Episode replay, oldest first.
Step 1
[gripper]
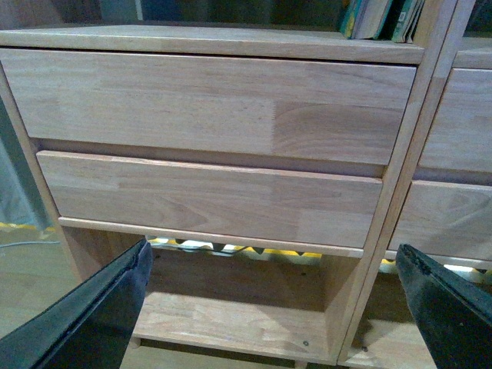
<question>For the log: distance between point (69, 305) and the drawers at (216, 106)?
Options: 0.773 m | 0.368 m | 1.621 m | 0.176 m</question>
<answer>0.368 m</answer>
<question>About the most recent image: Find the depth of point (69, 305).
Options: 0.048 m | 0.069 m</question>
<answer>0.069 m</answer>
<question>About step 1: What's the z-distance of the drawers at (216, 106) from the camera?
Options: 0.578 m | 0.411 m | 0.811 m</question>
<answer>0.411 m</answer>
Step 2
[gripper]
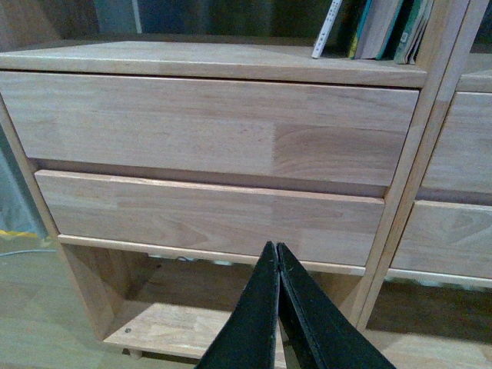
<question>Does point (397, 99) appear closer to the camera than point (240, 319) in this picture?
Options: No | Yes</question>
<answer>No</answer>
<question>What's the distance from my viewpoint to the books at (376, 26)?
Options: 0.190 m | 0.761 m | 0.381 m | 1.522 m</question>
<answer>0.381 m</answer>
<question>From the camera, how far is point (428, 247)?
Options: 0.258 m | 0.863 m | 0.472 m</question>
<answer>0.472 m</answer>
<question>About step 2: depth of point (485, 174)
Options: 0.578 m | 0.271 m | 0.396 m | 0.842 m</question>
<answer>0.396 m</answer>
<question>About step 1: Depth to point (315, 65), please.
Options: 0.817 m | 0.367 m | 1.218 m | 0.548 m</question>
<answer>0.367 m</answer>
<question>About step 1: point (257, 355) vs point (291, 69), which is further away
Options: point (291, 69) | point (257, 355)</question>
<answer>point (257, 355)</answer>
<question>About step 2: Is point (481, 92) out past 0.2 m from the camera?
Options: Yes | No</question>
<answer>Yes</answer>
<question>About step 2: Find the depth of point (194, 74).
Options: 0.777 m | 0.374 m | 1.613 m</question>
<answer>0.374 m</answer>
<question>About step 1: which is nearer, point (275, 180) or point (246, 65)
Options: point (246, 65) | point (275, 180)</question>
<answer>point (246, 65)</answer>
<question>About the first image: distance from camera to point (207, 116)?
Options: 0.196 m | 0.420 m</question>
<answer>0.420 m</answer>
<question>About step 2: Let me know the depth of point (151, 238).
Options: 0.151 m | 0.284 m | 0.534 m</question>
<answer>0.534 m</answer>
